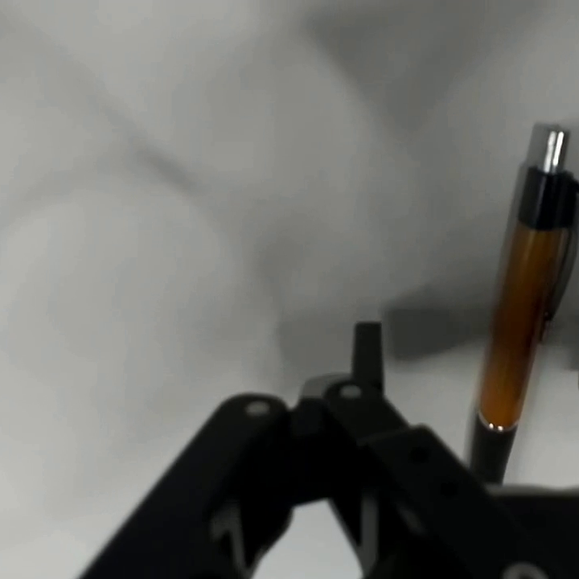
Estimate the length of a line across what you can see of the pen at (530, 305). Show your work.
True size ≈ 1.8 cm
Opposite edges: (497, 299), (556, 311)
Size in the image = √((556 - 497)² + (311 - 299)²) = 60 px
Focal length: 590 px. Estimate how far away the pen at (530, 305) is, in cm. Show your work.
Depth = focal length · true size / size in the image = 590 · 1.8 / 60 = 17.7 cm
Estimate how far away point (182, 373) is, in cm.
18.3
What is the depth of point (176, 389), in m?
0.18
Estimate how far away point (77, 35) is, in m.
0.14
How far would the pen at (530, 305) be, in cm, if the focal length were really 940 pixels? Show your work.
Depth = focal length · true size / size in the image = 940 · 1.8 / 60 = 28.2 cm
